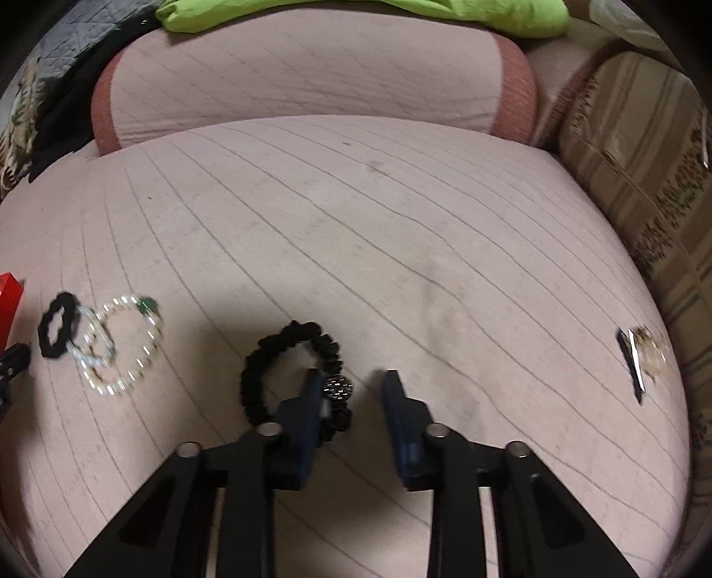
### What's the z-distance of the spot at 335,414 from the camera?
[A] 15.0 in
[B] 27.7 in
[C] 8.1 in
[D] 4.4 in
[D]

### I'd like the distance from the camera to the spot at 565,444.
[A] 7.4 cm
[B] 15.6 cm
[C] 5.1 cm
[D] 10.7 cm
[D]

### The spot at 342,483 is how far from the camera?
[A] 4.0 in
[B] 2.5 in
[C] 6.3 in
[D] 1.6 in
[A]

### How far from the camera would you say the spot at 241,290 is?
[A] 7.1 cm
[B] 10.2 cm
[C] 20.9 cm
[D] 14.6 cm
[D]

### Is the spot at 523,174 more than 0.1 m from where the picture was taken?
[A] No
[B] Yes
[B]

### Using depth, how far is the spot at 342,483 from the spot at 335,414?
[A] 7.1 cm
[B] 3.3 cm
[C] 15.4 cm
[B]

